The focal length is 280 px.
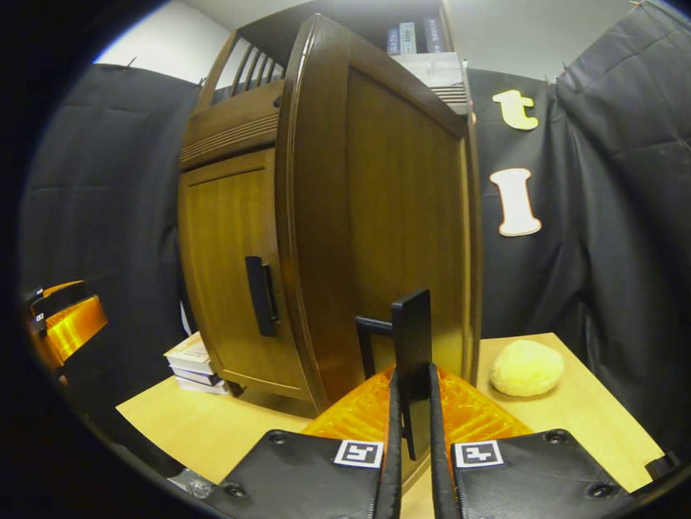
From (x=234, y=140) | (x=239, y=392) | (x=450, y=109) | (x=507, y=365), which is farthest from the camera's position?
(x=239, y=392)

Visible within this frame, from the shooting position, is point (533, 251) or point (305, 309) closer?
point (305, 309)

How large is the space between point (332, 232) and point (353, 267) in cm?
3.0

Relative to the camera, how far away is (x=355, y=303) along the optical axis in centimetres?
16.7

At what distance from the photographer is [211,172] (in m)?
0.428

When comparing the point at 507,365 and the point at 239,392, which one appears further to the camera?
the point at 239,392

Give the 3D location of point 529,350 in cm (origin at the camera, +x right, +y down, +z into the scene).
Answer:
(40.7, 24.6, 47.9)

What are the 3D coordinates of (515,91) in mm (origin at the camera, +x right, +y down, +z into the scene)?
(774, -974, 897)

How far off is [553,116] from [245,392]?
5.638ft

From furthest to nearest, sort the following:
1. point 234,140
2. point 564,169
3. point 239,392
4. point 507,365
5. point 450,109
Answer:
point 564,169, point 239,392, point 507,365, point 234,140, point 450,109

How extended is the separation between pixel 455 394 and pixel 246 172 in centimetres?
43.4

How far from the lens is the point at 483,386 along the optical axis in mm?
545

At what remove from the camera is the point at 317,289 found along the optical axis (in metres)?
0.148

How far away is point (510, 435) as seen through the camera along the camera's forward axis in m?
0.060

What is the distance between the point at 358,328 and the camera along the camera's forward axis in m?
0.158

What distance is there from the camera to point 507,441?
54mm

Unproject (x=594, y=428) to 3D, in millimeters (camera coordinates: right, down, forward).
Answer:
(432, 388, 242)

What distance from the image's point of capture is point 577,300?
784 millimetres

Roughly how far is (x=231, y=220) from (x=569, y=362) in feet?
2.948

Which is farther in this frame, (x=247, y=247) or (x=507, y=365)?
(x=507, y=365)

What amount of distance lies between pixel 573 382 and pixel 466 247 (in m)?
0.532

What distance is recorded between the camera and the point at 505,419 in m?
0.071

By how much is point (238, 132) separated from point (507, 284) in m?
1.116
